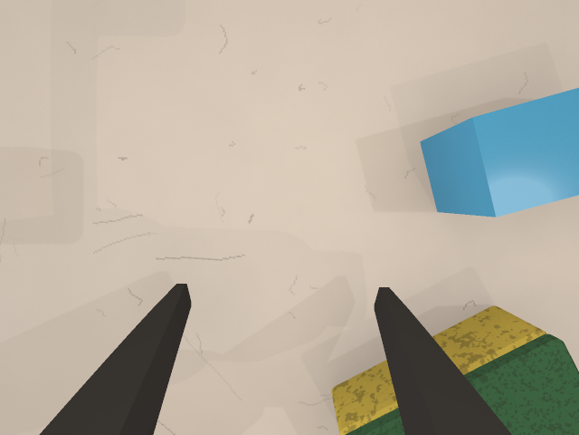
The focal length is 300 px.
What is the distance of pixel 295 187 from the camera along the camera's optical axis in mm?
135

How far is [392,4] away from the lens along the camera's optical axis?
0.427 ft

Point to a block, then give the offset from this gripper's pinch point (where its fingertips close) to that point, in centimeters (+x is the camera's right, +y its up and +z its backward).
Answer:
(507, 158), offset (7.2, 5.1, 2.8)

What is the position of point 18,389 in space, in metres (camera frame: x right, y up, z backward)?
(-0.131, -0.083, -0.143)

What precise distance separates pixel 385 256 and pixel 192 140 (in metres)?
0.103

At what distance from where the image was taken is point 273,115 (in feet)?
0.439

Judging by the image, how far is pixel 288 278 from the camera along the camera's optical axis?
13.8 centimetres

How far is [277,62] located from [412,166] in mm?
76

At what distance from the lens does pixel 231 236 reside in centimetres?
13.7

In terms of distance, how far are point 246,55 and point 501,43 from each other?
0.112m

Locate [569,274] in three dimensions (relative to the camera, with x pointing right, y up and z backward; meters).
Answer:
(0.128, -0.026, -0.136)

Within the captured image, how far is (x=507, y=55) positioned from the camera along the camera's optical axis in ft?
0.428

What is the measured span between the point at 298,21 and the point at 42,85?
119 mm

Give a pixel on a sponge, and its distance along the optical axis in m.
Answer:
(496, 368), 0.104 m

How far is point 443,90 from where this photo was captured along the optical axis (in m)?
0.132

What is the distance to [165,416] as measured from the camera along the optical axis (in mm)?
143
